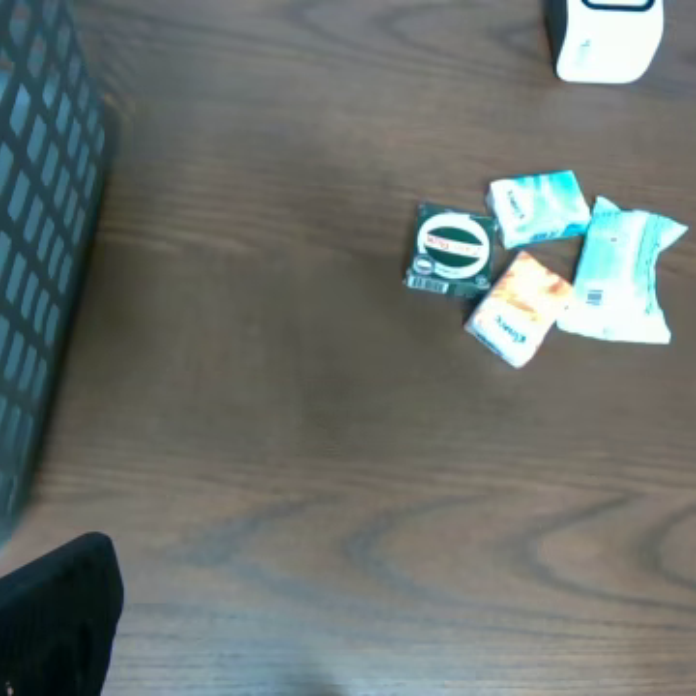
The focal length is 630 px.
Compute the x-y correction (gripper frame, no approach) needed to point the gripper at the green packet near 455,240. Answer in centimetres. 2.7 cm right; 6.5 cm down
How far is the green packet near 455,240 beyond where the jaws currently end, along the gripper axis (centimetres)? 39.9 cm
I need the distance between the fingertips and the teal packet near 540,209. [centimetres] 43.5 cm
